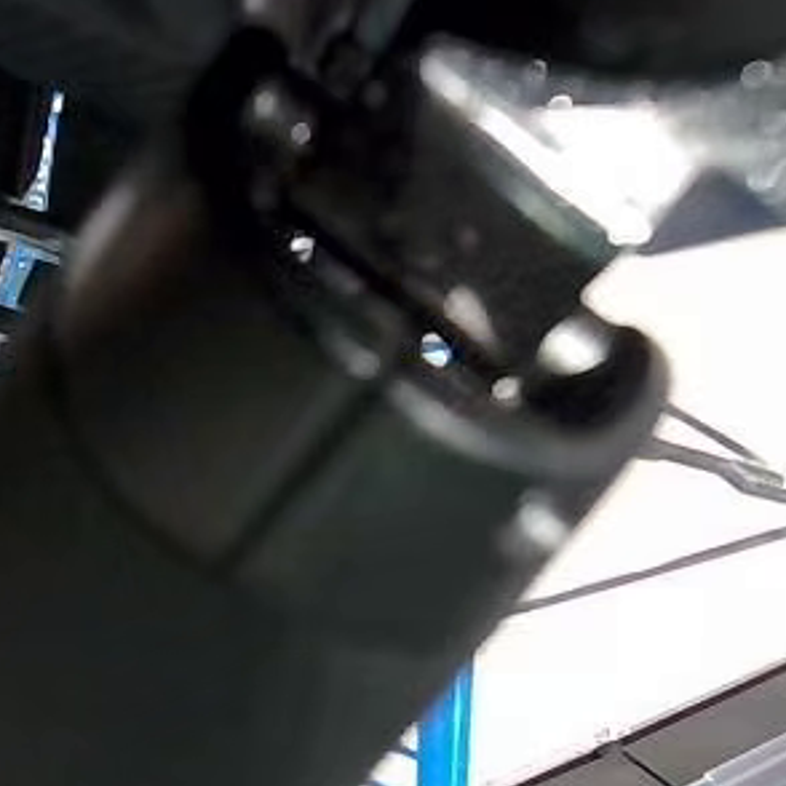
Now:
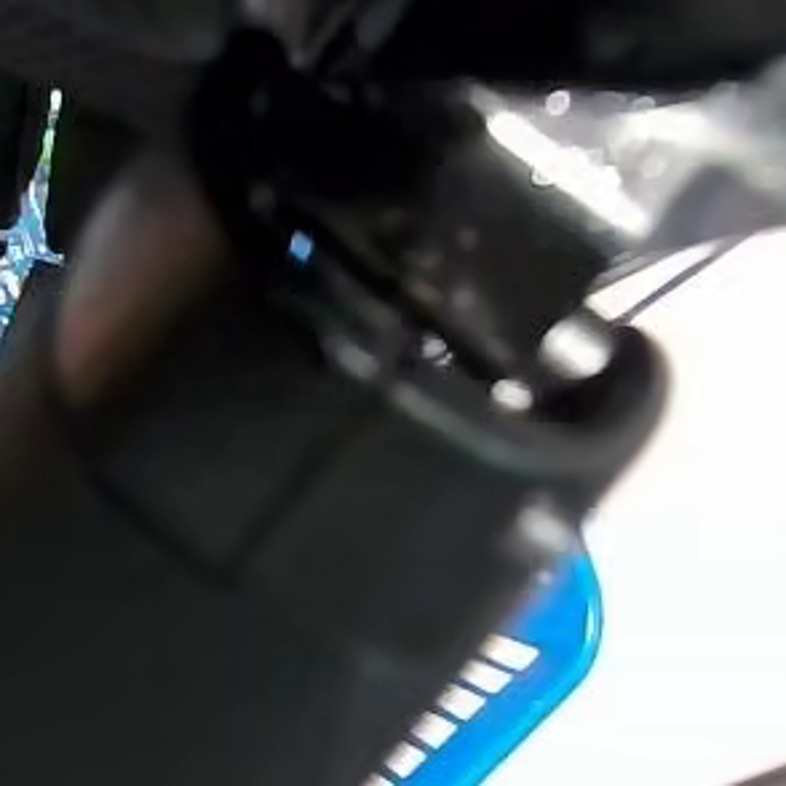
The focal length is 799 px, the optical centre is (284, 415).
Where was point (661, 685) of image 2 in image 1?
[647, 610]
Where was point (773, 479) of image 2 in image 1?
[746, 409]
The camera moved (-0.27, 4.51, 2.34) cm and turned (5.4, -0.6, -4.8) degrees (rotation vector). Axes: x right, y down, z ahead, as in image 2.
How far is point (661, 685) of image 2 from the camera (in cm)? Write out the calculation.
Match in image 1: (647, 610)
Lens distortion: small
Corrected for the turn = (647, 610) rotated by (-5.4, 0.6, 4.8) degrees = (647, 725)
Disparity in y = 725 - 685 = 40 px
Pixels from centre = 725 - 415 = 310 px
Depth = (focal length · move down - pixels from centre · move ahead) / disparity = (799 · 4.51 - 310 · 2.34) / 40 = (3603.49 - 725.4) / 40 = 2878.09 / 40 = 72.0 cm
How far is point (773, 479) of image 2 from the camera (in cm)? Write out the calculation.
Match in image 1: (746, 409)
Lens distortion: small
Corrected for the turn = (746, 409) rotated by (-5.4, 0.6, 4.8) degrees = (756, 524)
Disparity in y = 524 - 479 = 45 px
Pixels from centre = 524 - 415 = 109 px
Depth = (focal length · move down - pixels from centre · move ahead) / disparity = (799 · 4.51 - 109 · 2.34) / 45 = (3603.49 - 255.06) / 45 = 3348.43 / 45 = 74.4 cm
